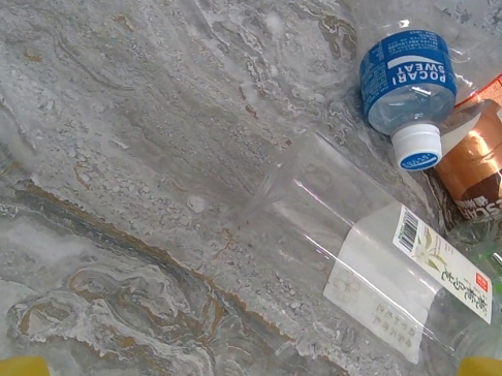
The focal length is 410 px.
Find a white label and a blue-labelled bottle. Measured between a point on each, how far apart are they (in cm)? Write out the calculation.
White label: pixel (425, 247), depth ≈ 22.7 cm
Blue-labelled bottle: pixel (407, 72), depth ≈ 27.1 cm
Difference in the image plane ≈ 11.6 cm
Depth difference = 27.1 − 22.7 = 4.4 cm
Straight-line distance = √(difference in the image plane² + depth difference²) = √(11.6² + 4.4²) = 12.4 cm
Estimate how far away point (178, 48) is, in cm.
26.6
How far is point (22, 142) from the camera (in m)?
0.204
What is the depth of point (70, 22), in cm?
23.8
